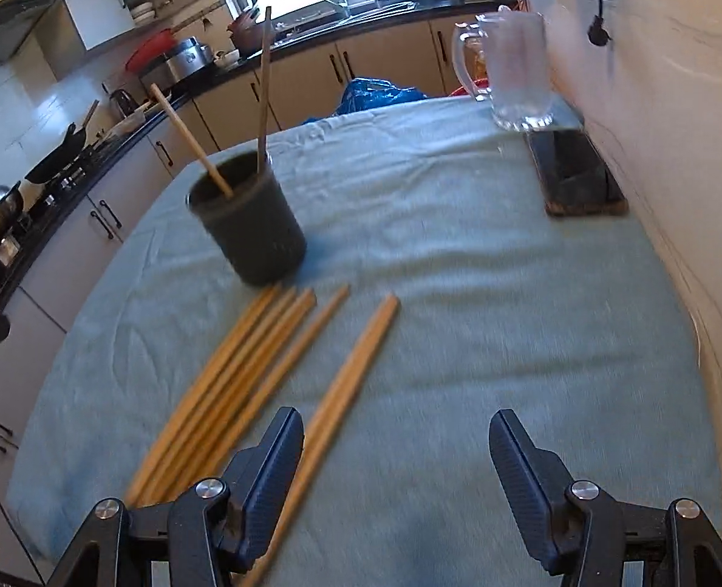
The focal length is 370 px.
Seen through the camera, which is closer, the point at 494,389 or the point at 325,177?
the point at 494,389

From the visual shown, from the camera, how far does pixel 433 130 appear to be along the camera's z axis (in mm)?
453

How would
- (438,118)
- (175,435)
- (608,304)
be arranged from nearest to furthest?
(608,304) < (175,435) < (438,118)

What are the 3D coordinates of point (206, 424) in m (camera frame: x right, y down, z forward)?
(-0.116, 0.094, 0.247)

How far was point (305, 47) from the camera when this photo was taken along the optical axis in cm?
124.6

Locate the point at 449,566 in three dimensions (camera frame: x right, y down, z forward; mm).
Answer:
(42, 137, 147)

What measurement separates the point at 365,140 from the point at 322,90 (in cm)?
110.5

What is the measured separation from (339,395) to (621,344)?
0.188 meters

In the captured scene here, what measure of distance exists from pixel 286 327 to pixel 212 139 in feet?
5.489

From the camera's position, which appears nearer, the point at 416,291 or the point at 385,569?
the point at 385,569

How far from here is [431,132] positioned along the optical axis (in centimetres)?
45.0

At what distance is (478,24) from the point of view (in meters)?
0.344

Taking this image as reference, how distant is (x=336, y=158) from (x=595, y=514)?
478 mm

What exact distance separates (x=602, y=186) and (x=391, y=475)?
30.4cm

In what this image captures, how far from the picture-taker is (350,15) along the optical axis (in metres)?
1.443

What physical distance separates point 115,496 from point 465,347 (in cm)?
30.8

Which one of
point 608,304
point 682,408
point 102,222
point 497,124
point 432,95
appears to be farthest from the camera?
point 432,95

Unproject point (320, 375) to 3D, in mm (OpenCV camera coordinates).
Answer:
(-29, 57, 253)

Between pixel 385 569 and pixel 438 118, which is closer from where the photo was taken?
pixel 385 569

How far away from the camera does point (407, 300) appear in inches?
10.81

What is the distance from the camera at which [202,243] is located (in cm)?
43.5

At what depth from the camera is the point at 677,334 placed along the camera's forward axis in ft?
0.597

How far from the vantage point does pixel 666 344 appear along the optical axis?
7.15 inches
